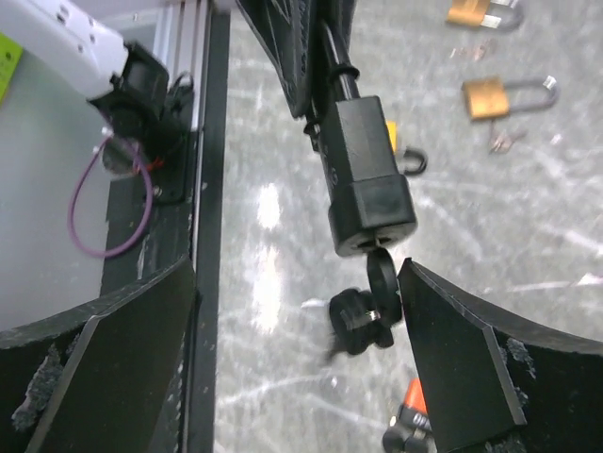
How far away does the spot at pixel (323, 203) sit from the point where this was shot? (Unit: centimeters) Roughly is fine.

47 cm.

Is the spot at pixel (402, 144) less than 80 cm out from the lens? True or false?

True.

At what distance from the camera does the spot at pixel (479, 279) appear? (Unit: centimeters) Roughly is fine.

41 cm.

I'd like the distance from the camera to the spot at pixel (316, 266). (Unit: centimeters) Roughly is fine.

45 cm.

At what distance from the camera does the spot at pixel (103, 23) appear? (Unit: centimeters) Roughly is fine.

66 cm.

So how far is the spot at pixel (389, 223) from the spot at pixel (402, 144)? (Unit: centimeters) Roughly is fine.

40 cm.

